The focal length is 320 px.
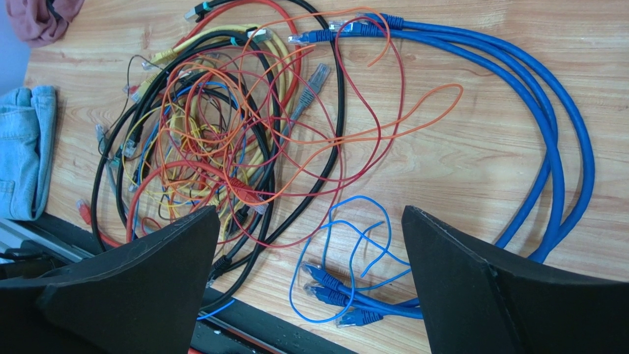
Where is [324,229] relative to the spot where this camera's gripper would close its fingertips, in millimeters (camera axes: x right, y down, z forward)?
(13, 33, 144)

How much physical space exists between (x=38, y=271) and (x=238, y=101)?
1.243 ft

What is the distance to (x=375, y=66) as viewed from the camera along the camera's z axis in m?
0.290

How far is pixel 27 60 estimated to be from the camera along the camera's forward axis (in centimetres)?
60.4

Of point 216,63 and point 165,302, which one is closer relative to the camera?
point 165,302

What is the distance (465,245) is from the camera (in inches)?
3.67

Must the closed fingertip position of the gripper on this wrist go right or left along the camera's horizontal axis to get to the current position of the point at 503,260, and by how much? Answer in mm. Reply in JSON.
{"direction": "right", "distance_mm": 50}

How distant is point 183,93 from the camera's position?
14.27 inches

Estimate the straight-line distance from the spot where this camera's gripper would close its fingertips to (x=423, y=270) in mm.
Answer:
56

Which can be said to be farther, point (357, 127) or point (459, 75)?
point (357, 127)

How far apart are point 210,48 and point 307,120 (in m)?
0.145

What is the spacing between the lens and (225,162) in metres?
0.306

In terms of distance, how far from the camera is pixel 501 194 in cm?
23.6

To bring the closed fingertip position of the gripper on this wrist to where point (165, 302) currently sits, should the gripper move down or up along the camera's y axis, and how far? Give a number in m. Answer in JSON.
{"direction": "down", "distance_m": 0.022}

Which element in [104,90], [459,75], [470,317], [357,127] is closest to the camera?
[470,317]

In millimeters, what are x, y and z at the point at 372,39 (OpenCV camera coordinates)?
(58, -127, 294)

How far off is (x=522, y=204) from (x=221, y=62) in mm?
326

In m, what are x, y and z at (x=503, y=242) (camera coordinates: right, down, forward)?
(0.139, 0.048, 0.227)

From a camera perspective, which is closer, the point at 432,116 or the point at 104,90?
the point at 432,116

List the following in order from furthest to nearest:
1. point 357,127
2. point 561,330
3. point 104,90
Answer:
point 104,90 > point 357,127 > point 561,330

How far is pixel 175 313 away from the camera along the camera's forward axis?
0.103 m

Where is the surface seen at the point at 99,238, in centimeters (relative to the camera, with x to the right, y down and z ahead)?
(-28.3, 8.4, 42.0)

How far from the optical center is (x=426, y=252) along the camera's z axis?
11.6 centimetres

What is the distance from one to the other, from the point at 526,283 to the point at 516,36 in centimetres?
25.1

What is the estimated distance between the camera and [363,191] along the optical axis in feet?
0.926

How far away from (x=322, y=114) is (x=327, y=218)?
100 millimetres

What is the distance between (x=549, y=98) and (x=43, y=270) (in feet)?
2.007
